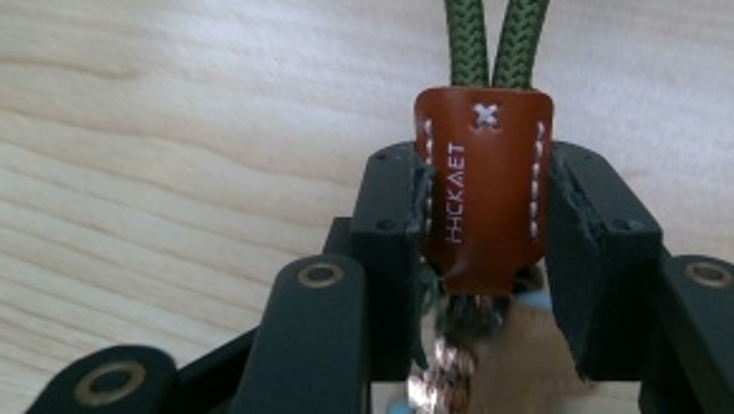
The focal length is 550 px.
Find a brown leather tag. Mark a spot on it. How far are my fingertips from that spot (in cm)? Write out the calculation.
Where the fingertips would meet: at (481, 190), depth ≈ 11.2 cm
Brown leather tag: at (480, 124), depth ≈ 8.0 cm
Forward = object depth − fingertip depth = 8.0 − 11.2 = -3.2 cm
Right of the fingertips ≈ -0.3 cm
Down from the fingertips ≈ -1.1 cm
Straight-line distance = √(forward² + right² + down²) = √((-3.2)² + (-0.3)² + (-1.1)²) = 3.4 cm
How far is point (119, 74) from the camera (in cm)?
15.1
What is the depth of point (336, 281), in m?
0.068
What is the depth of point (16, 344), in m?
0.145
